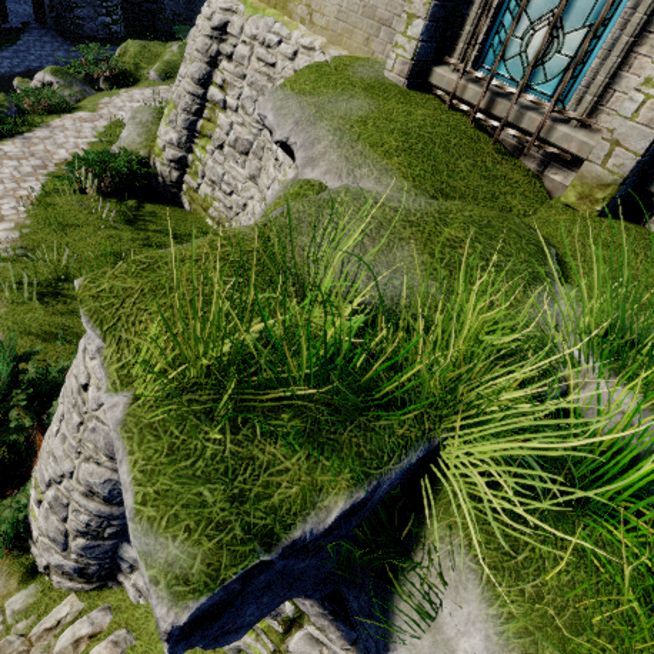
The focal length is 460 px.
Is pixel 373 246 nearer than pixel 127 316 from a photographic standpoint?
No

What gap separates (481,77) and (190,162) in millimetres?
6924

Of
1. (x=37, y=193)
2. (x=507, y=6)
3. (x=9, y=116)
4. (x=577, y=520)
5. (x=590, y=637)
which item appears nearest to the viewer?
(x=590, y=637)

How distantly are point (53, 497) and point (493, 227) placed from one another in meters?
4.72

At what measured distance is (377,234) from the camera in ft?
12.0

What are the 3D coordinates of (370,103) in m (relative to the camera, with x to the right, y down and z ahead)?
(0.54, -2.84, 5.57)

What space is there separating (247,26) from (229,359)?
837 centimetres

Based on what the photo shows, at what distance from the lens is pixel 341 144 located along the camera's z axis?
4805 mm

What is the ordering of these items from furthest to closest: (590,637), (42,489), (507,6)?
(507,6) > (42,489) > (590,637)

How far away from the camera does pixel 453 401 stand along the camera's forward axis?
260 cm

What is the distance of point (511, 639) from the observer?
2204mm

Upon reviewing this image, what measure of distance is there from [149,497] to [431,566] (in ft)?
4.62

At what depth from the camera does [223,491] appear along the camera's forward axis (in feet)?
6.59

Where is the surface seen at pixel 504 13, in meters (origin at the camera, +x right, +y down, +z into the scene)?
(2.14, -3.82, 5.40)

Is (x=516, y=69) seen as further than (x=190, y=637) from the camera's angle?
Yes

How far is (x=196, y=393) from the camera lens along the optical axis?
224 centimetres

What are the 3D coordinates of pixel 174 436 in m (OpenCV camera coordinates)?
(-0.70, 0.48, 2.07)

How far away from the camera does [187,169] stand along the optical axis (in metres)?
10.4

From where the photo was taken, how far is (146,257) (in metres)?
2.72

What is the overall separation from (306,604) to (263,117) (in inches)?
198

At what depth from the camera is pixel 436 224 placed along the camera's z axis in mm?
3906

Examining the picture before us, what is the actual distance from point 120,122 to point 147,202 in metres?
6.33

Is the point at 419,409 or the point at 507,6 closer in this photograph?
the point at 419,409
